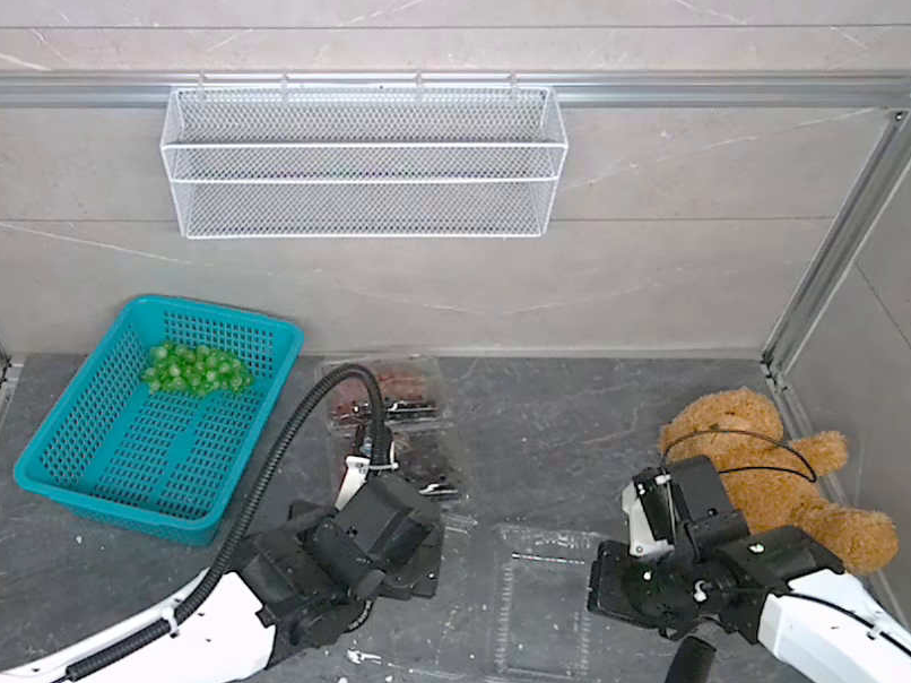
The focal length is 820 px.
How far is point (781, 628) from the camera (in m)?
0.559
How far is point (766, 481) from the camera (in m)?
0.987
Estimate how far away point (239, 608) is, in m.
0.525
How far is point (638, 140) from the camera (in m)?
0.998
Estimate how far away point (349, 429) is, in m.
1.071
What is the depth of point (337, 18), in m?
0.888
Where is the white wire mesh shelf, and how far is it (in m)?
(228, 174), 0.955 m
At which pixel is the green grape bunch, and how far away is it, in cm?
(190, 368), 115.5 cm
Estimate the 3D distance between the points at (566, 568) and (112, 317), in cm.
70.1
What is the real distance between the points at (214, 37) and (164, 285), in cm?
36.1
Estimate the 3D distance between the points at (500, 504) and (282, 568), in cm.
56.8
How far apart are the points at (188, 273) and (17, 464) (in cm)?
35.4
